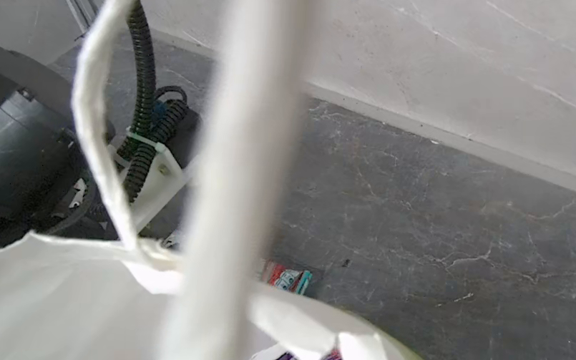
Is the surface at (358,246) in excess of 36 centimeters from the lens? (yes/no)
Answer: Yes.
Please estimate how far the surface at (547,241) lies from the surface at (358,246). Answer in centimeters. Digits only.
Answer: 17.8
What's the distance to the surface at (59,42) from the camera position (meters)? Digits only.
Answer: 0.828
